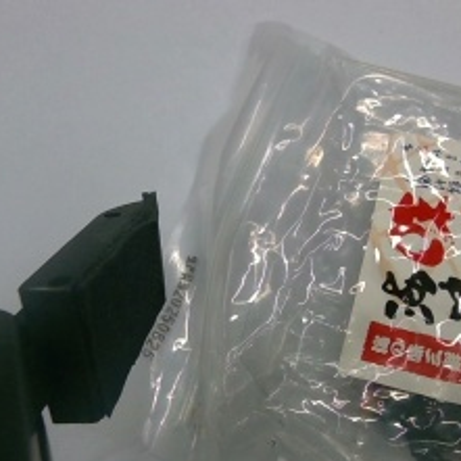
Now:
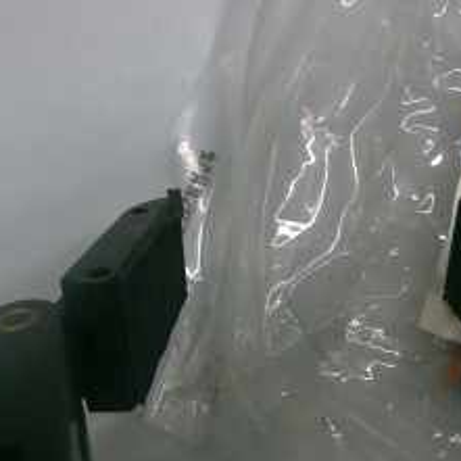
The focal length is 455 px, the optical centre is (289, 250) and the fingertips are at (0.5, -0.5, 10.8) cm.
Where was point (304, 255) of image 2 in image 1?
[251, 325]
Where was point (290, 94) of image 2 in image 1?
[243, 213]
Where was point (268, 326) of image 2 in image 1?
[227, 376]
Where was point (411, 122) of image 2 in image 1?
[325, 226]
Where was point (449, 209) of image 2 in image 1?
[353, 285]
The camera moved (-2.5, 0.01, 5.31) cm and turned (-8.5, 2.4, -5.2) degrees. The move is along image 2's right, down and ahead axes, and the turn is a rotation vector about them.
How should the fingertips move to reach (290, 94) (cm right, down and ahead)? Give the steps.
Same point in image 1: (243, 213)
Lens distortion: small
With the camera's turn undone = (243, 213) rotated by (8.5, -2.4, 5.2) degrees = (229, 138)
Disparity in x = 229 - 290 = -61 px
Pixels from centre = 229 - 289 = -60 px
Depth = (focal length × move right - pixels from centre × move ahead) / disparity = (455 × (-2.5) - (-60) × 5.31) / (-61) = (-1137.5 - (-318.6)) / (-61) = -818.9 / (-61) = 13.4 cm
Right of the camera = (x - centre x) × depth / focal length = (290 - 289) × 13.4 / 455 = 0.0 cm
Down from the camera = (y - centre y) × depth / focal length = (94 - 250) × 13.4 / 455 = -4.6 cm
From the fingertips = (right, down, depth) - fingertips = (0.0, -4.6, 13.4) - (0.5, -0.5, 10.8) = (-0.5, -4.1, 2.6) cm
Between the fingers? no
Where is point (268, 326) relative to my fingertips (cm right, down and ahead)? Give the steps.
Same point in image 1: (227, 376)
Lens distortion: small
With the camera's turn undone = (227, 376) rotated by (8.5, -2.4, 5.2) degrees = (202, 300)
Disparity in x = 202 - 268 = -66 px
Pixels from centre = 202 - 289 = -87 px
Depth = (focal length × move right - pixels from centre × move ahead) / disparity = (455 × (-2.5) - (-87) × 5.31) / (-66) = (-1137.5 - (-461.97)) / (-66) = -675.53 / (-66) = 10.2 cm
Right of the camera = (x - centre x) × depth / focal length = (268 - 289) × 10.2 / 455 = -0.5 cm
Down from the camera = (y - centre y) × depth / focal length = (326 - 250) × 10.2 / 455 = 1.7 cm
From the fingertips = (right, down, depth) - fingertips = (-0.5, 1.7, 10.2) - (0.5, -0.5, 10.8) = (-1.0, 2.2, -0.6) cm
Between the fingers? no
